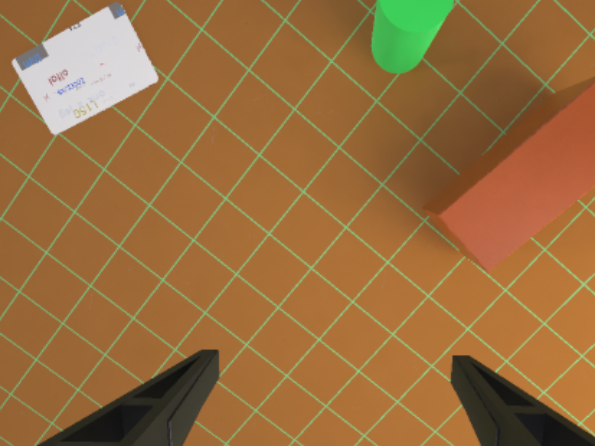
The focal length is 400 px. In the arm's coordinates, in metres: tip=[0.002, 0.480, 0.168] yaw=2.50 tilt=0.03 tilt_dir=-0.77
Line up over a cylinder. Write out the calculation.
Cylinder: pixel (411, 7)
Spot straight below the gripper: (346, 249)
Error right in the picture ≈ 0.028 m
Error up in the picture ≈ 0.130 m
Picture right, in the arm's axes = (cos(yaw), sin(yaw)) = (cos(2.50), sin(2.50)) = (-0.801, 0.598)
Picture up, in the arm's axes = (-sin(yaw), cos(yaw)) = (-0.598, -0.801)
Move = error right × picture right + error up × picture up = 0.028 × (-0.801, 0.598) + 0.130 × (-0.598, -0.801) = (-0.100, -0.087) m
Target = tip + move = (0.002, 0.480) + (-0.100, -0.087) = (-0.098, 0.393) m
Length of the move = √((-0.100)² + (-0.087)²) = 0.133 m
Lined up already (within 0.02 m)? 0.133 ≥ 0.02, so no
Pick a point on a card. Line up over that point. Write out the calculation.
Card: pixel (85, 69)
Spot straight below the gripper: (346, 249)
Error right in the picture ≈ -0.179 m
Error up in the picture ≈ 0.117 m
Picture right, in the arm's axes = (cos(yaw), sin(yaw)) = (cos(2.50), sin(2.50)) = (-0.801, 0.598)
Picture up, in the arm's axes = (-sin(yaw), cos(yaw)) = (-0.598, -0.801)
Move = error right × picture right + error up × picture up = -0.179 × (-0.801, 0.598) + 0.117 × (-0.598, -0.801) = (0.073, -0.201) m
Target = tip + move = (0.002, 0.480) + (0.073, -0.201) = (0.075, 0.279) m
Length of the move = √(0.073² + (-0.201)²) = 0.214 m
Lined up already (within 0.02 m)? 0.214 ≥ 0.02, so no
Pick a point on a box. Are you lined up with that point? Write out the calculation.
Box: pixel (538, 170)
Spot straight below the gripper: (346, 249)
Error right in the picture ≈ 0.104 m
Error up in the picture ≈ 0.058 m
Picture right, in the arm's axes = (cos(yaw), sin(yaw)) = (cos(2.50), sin(2.50)) = (-0.801, 0.598)
Picture up, in the arm's axes = (-sin(yaw), cos(yaw)) = (-0.598, -0.801)
Move = error right × picture right + error up × picture up = 0.104 × (-0.801, 0.598) + 0.058 × (-0.598, -0.801) = (-0.118, 0.016) m
Target = tip + move = (0.002, 0.480) + (-0.118, 0.016) = (-0.116, 0.496) m
Length of the move = √((-0.118)² + 0.016²) = 0.119 m
Lined up (within 0.02 m)? 0.119 ≥ 0.02, so no
